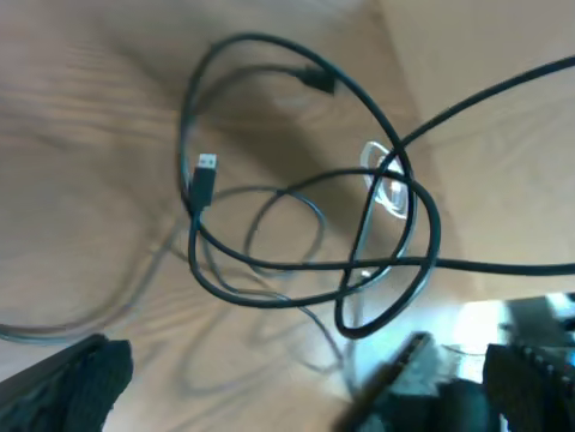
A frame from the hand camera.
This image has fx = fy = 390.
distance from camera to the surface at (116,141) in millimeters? Approximately 367 mm.
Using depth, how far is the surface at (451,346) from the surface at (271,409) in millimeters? Approximately 521 mm.
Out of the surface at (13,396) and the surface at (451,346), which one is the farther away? The surface at (451,346).
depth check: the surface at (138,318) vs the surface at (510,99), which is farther The surface at (510,99).
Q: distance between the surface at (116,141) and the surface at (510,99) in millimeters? Approximately 814 mm.
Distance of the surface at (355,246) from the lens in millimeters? Approximately 610 mm.
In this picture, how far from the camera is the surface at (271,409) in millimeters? Approximately 416 mm.
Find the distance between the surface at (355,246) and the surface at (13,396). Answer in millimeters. Approximately 565 mm.
